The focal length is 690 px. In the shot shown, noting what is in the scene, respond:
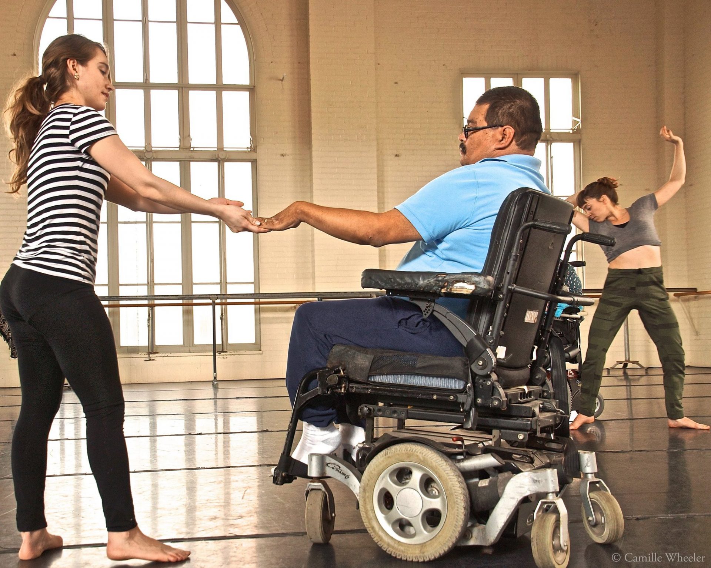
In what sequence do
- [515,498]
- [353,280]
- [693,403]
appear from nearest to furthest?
[515,498], [693,403], [353,280]

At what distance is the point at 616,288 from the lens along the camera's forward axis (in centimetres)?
404

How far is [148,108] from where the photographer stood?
8281 mm

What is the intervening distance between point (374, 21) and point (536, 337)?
7157 mm

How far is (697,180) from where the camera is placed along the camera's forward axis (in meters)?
8.34

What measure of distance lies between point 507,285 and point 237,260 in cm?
687

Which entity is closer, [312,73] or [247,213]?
[247,213]

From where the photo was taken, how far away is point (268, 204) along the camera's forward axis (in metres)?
8.27

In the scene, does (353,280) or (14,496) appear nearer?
(14,496)

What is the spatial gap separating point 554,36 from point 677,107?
1768 mm

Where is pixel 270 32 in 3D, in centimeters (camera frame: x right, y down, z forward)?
(-101, -301, 831)

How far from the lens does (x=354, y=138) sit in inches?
319

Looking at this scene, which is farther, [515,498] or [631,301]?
[631,301]

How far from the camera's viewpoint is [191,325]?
822 centimetres

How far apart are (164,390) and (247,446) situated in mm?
3612

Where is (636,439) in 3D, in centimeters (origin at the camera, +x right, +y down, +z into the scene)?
(142, 79, 352)

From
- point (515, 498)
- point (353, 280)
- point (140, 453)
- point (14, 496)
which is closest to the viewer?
point (515, 498)

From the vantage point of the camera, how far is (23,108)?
1845 millimetres

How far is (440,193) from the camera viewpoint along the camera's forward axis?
183 cm

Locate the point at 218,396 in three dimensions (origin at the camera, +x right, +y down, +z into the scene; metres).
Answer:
(-1.22, 1.00, 6.16)

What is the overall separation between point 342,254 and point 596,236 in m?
6.17

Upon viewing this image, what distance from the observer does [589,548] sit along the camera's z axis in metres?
1.81

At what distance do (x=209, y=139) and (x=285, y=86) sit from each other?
1.11 metres
